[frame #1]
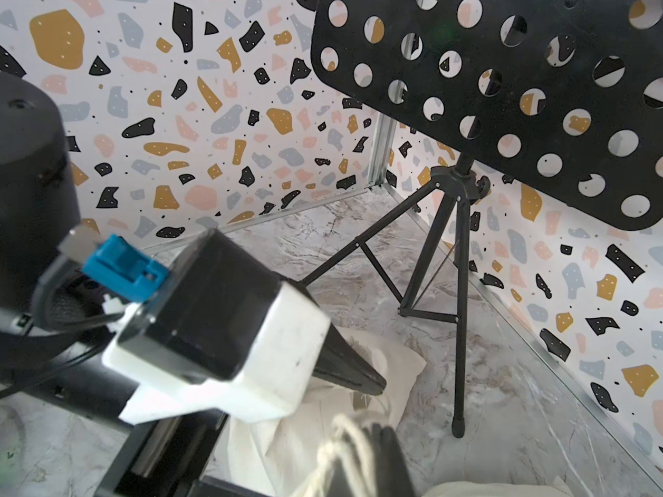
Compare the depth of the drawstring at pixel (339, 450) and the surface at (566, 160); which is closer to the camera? the drawstring at pixel (339, 450)
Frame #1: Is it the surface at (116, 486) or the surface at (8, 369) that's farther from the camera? the surface at (8, 369)
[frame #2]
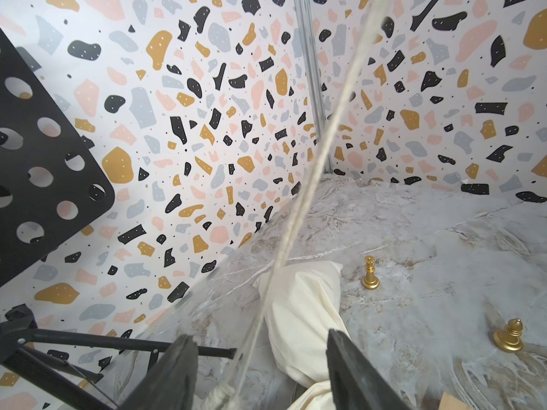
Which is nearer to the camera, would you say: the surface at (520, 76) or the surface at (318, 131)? the surface at (520, 76)
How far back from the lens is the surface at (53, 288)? 409 millimeters
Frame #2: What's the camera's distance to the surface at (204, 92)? 556 millimeters
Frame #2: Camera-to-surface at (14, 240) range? 225 millimeters
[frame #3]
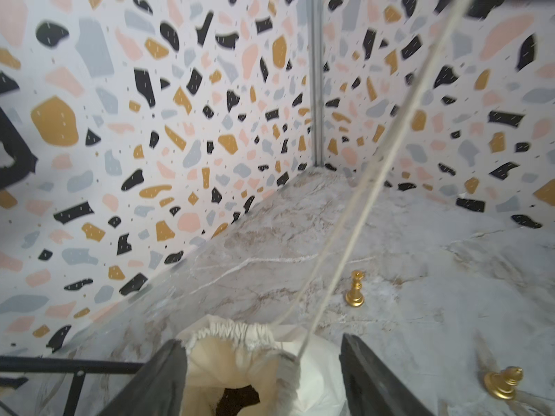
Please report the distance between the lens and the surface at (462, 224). 538 millimeters
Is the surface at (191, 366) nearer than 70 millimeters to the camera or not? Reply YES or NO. NO
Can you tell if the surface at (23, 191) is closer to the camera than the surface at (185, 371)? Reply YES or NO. NO
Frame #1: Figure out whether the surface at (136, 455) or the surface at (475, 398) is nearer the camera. the surface at (136, 455)
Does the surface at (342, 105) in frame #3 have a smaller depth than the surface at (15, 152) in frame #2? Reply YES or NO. NO
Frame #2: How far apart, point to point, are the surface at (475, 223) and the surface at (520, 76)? 291 millimeters
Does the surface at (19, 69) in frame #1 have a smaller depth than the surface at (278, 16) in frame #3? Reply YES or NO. YES
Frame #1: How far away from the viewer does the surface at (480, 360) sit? 564 millimeters
